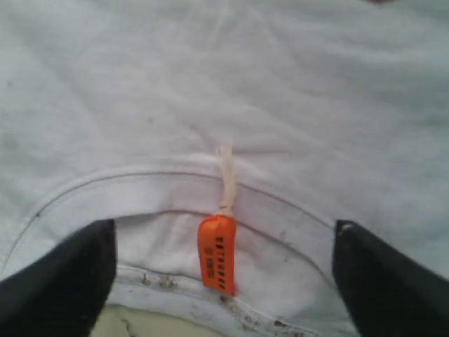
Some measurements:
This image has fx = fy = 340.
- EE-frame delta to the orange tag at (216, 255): 0.4 cm to the left, 1.0 cm down, 0.8 cm forward.
